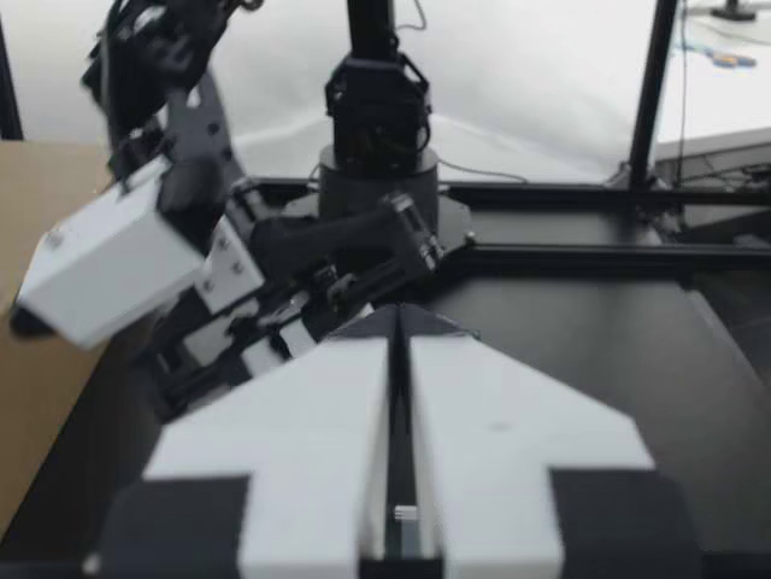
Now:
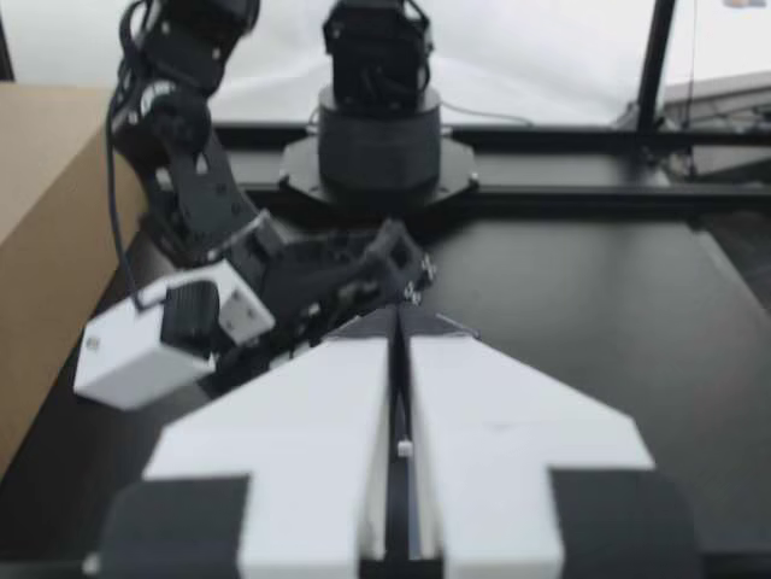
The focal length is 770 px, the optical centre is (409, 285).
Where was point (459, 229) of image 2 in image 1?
[455, 286]
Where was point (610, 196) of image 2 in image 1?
[603, 254]
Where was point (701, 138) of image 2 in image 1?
[692, 197]
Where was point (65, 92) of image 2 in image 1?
[73, 152]
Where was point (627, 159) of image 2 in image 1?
[619, 218]
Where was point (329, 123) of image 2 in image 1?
[329, 181]
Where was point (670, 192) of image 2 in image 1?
[662, 250]
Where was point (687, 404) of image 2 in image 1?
[679, 464]
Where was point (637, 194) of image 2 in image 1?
[630, 252]
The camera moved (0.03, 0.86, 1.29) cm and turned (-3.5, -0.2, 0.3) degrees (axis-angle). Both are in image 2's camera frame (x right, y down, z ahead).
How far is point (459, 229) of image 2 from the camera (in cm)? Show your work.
Match in image 1: (455, 286)
Lens distortion: small
Without the rotation = (455, 286) rotated by (3.5, 0.2, -0.3) degrees = (458, 239)
Parallax in y = 239 - 229 = 10 px
Pixels from centre = 239 - 285 = -46 px
Depth = (focal length · move down - pixels from centre · move ahead) / parallax = (770 · 0.86 - (-46) · 1.29) / 10 = (662.2 - (-59.34)) / 10 = 721.54 / 10 = 72.2 cm
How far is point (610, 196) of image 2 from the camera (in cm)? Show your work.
Match in image 1: (603, 254)
Lens distortion: small
Without the rotation = (603, 254) rotated by (3.5, 0.2, -0.3) degrees = (606, 206)
Parallax in y = 206 - 196 = 10 px
Pixels from centre = 206 - 285 = -79 px
Depth = (focal length · move down - pixels from centre · move ahead) / parallax = (770 · 0.86 - (-79) · 1.29) / 10 = (662.2 - (-101.91)) / 10 = 764.11 / 10 = 76.4 cm
